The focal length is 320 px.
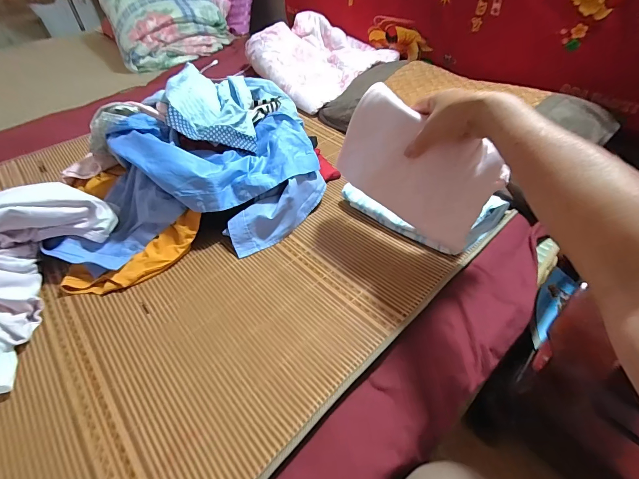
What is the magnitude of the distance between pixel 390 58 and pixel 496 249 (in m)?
0.73

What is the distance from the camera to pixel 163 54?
1.18 metres

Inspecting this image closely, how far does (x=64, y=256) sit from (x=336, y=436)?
20.23 inches

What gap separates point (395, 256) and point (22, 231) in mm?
613

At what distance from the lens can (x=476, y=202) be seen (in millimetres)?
439

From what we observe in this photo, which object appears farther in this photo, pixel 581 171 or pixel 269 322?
pixel 269 322

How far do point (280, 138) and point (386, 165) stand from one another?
247 mm

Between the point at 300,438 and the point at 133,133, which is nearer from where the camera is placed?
the point at 300,438

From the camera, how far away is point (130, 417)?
1.304ft

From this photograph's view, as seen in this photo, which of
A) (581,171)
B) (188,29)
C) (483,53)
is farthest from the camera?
(188,29)

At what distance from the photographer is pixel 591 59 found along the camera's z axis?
677mm

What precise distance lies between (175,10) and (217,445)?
137.8 cm

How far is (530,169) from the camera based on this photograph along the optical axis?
291 millimetres

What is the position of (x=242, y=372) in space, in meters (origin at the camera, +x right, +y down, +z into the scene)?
(-0.103, 0.179, 0.429)

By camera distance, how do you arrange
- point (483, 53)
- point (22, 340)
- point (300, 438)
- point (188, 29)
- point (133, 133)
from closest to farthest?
point (300, 438) < point (22, 340) < point (133, 133) < point (483, 53) < point (188, 29)

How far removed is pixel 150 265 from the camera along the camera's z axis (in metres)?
0.56

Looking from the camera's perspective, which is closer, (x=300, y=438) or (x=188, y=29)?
(x=300, y=438)

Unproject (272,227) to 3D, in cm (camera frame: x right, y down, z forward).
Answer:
(-8.7, -2.3, 59.6)

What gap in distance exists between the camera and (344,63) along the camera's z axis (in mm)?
968

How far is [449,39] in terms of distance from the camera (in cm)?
86.5

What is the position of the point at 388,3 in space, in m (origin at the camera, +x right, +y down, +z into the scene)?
(0.206, -0.703, 0.938)

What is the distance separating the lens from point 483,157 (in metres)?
0.43

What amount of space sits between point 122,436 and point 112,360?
0.353 feet
